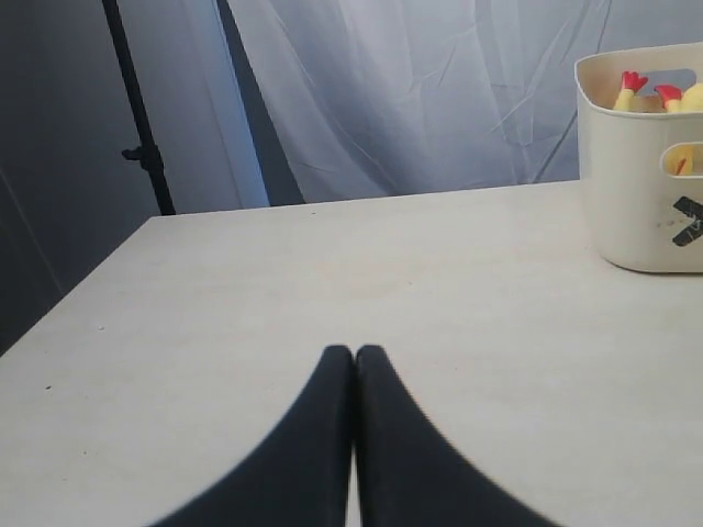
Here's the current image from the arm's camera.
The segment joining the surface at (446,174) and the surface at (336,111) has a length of 212 mm.
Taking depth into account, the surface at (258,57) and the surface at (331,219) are 383 mm apart.
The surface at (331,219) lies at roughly 682 mm from the camera.
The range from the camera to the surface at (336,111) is 909 mm.
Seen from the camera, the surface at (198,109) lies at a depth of 1044 mm.
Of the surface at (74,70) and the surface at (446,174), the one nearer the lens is the surface at (446,174).
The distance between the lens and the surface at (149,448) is 386 mm.
